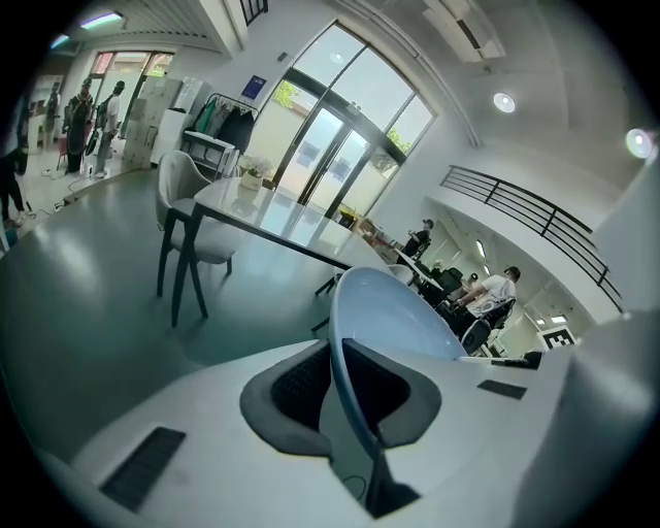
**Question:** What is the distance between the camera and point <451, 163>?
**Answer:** It's 11.4 ft away.

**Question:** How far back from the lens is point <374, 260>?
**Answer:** I'd say 3.4 ft.

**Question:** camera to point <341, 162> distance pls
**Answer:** I'd estimate 10.7 ft.

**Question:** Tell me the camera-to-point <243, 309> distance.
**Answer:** Estimated at 3.2 ft.

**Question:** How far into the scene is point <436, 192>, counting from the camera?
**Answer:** 12.4 ft from the camera.

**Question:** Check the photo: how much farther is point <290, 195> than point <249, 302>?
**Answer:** My estimate is 7.8 ft.

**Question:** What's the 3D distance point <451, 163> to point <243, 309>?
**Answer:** They're about 19.2 ft apart.

